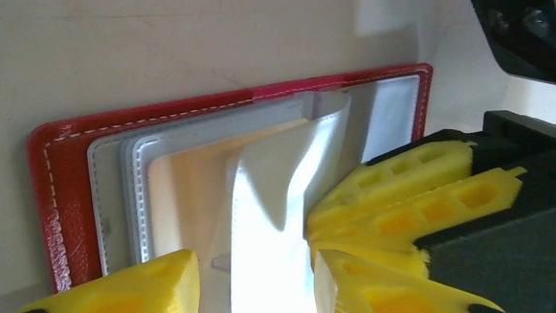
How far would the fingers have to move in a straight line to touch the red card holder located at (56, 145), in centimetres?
5.5 cm
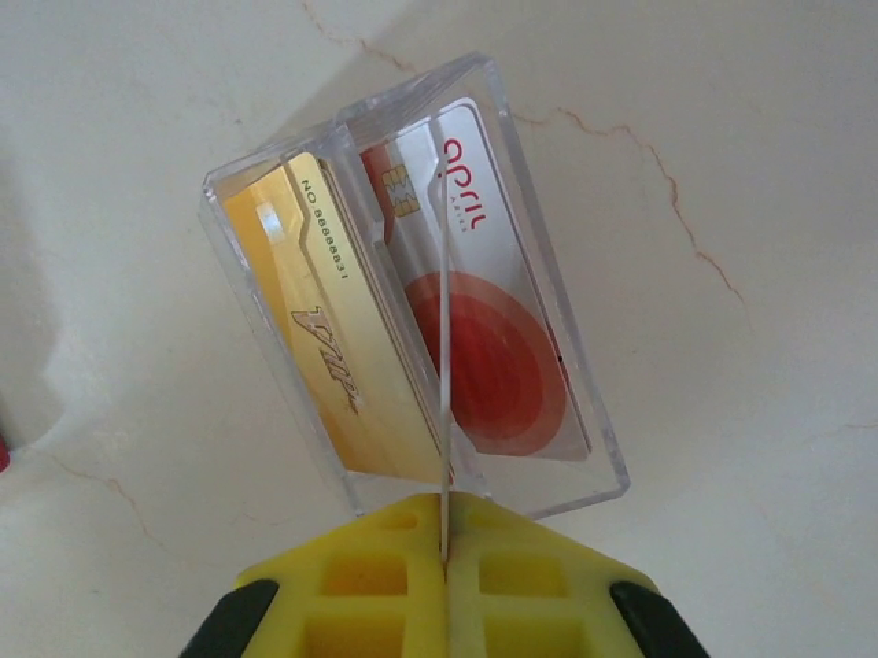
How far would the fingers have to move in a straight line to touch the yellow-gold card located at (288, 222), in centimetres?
7.7 cm
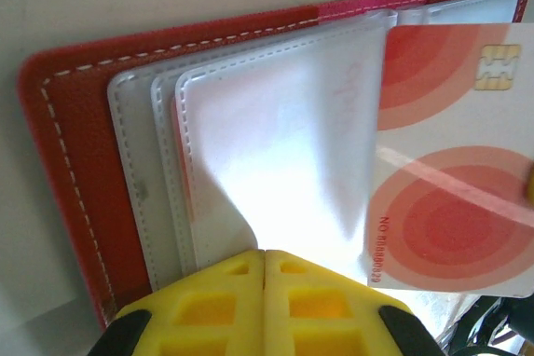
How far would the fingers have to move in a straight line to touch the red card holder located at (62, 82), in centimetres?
6.5 cm
